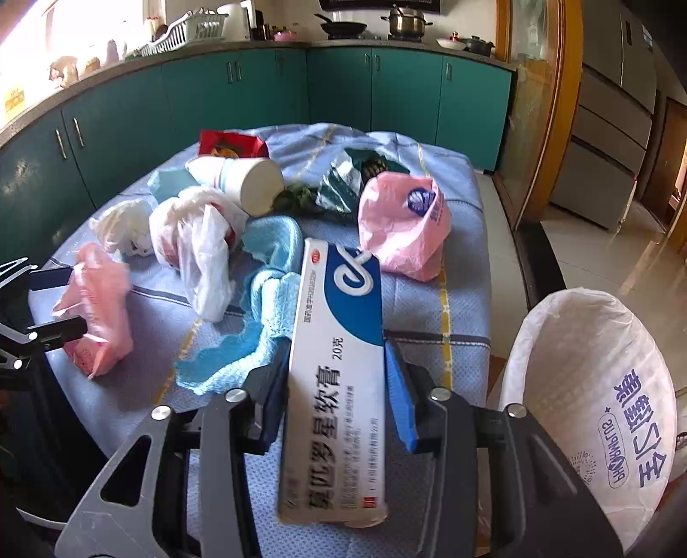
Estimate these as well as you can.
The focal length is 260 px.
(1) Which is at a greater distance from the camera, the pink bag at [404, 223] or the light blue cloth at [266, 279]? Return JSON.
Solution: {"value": "pink bag"}
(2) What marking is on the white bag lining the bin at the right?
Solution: It has blue or purple printed Chinese characters and a logo.
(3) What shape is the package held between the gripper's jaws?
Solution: It is a long, narrow rectangular box.
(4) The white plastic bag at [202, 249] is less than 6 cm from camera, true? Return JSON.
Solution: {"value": false}
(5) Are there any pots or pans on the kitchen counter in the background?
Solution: Yes, there are.
